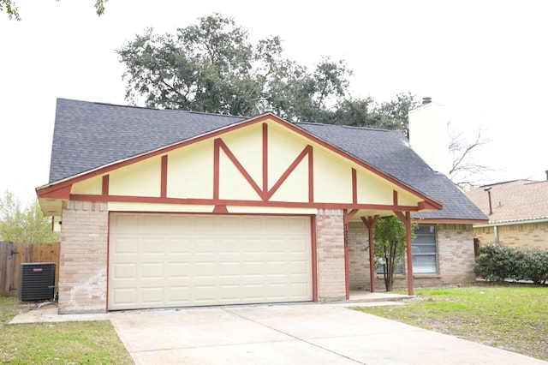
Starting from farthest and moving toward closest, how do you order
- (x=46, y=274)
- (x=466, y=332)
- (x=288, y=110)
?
1. (x=288, y=110)
2. (x=46, y=274)
3. (x=466, y=332)

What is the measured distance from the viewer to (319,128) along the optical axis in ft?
70.9

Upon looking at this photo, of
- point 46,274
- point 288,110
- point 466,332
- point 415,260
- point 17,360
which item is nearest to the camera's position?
point 17,360

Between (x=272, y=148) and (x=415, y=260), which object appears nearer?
(x=272, y=148)

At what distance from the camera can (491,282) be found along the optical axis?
20.9m

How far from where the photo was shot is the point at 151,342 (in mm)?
8383

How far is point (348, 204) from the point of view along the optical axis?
14250 millimetres

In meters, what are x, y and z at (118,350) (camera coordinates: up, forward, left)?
(-2.39, 7.65, 2.21)

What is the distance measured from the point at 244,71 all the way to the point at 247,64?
52 centimetres

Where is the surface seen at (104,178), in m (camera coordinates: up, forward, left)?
(0.09, 11.97, 3.77)

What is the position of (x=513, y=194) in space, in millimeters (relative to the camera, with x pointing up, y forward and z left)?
(-647, 28094, -12467)

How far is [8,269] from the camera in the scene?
55.0 feet

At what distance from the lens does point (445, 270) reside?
65.2 feet

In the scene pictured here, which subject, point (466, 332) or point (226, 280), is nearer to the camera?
point (466, 332)

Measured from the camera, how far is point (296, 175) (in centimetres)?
1387

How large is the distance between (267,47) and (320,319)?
1148 inches

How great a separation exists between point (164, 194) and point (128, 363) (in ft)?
19.4

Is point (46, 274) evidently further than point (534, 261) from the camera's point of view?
No

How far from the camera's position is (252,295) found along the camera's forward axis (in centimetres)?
1341

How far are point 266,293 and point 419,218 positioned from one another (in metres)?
7.17

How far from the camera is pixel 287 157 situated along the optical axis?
13867mm

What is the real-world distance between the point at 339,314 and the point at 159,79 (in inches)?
1042

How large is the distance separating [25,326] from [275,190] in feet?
20.9
